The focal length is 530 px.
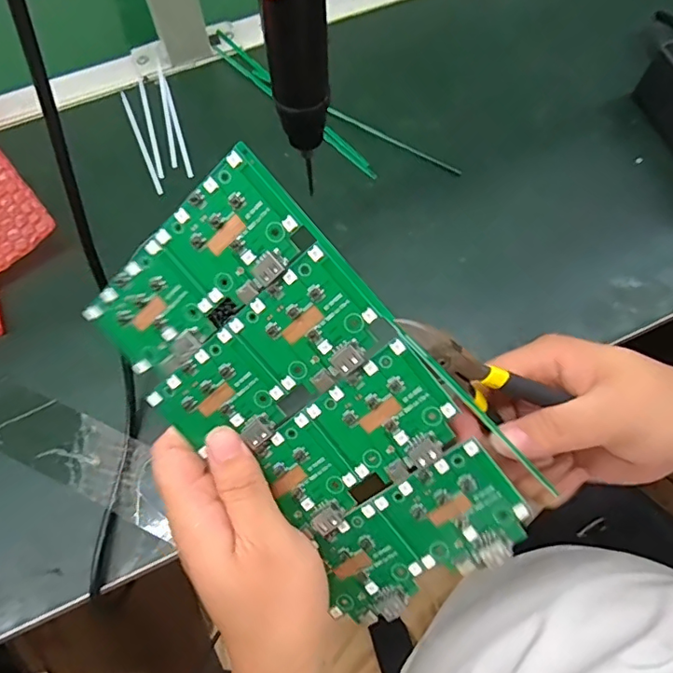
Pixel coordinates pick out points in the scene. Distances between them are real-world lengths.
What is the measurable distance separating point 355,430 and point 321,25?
207 mm

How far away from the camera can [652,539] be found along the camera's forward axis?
1.498 feet

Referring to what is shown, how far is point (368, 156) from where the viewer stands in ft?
1.473

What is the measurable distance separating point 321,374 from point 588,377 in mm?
132

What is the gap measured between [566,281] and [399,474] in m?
0.235

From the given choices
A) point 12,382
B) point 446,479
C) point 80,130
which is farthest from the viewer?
point 80,130

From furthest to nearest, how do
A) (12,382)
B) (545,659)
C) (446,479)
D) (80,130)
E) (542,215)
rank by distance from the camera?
(80,130), (542,215), (12,382), (545,659), (446,479)

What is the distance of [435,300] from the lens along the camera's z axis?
15.56 inches

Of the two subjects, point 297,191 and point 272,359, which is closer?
point 272,359

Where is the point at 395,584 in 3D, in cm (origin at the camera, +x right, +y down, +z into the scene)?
(2.9, 12.3, 26.1)

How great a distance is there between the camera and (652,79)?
45.4 cm

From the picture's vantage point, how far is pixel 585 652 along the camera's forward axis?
297mm

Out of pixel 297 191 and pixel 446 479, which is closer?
pixel 446 479

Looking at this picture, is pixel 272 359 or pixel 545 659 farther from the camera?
pixel 545 659

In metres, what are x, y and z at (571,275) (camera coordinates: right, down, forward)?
(0.181, -0.047, 0.403)

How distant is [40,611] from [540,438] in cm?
30.0

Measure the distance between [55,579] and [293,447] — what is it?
0.185 meters

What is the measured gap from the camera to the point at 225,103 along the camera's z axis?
46.7cm

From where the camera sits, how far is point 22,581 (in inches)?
12.56

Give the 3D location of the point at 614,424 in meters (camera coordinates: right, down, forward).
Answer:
(0.133, 0.042, 0.250)

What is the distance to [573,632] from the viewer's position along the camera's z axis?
0.312 m

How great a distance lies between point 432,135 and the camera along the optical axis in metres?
0.455

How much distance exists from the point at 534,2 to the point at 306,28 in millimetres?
363
